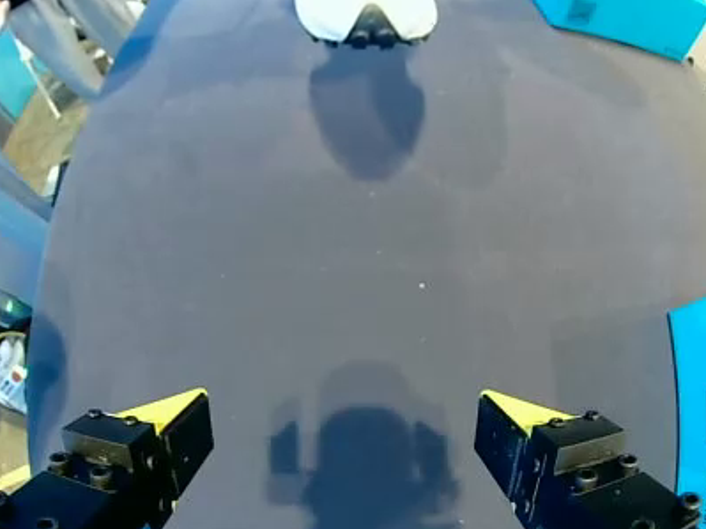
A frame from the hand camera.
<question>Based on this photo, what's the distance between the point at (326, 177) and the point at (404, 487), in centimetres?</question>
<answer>26.0 cm</answer>
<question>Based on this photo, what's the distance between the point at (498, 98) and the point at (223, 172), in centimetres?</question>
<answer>29.1 cm</answer>
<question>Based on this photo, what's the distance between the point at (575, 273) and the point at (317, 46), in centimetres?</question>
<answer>36.7 cm</answer>
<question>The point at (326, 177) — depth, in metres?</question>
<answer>0.321 m</answer>
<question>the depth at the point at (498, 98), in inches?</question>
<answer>13.7 in</answer>
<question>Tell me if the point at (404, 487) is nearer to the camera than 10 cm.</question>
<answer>No</answer>
